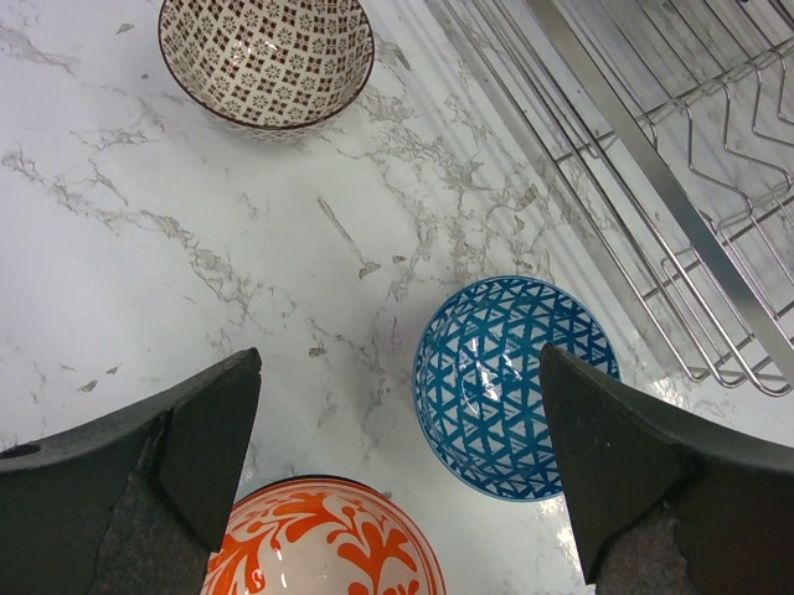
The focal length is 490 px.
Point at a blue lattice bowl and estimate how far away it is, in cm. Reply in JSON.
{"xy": [480, 414], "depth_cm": 29.6}
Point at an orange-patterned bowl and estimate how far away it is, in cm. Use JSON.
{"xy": [307, 536], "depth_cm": 24.2}
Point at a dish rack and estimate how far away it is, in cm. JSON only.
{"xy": [654, 104], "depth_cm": 39.1}
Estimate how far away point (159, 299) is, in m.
0.285
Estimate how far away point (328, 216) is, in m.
0.316
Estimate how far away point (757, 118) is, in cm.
40.9
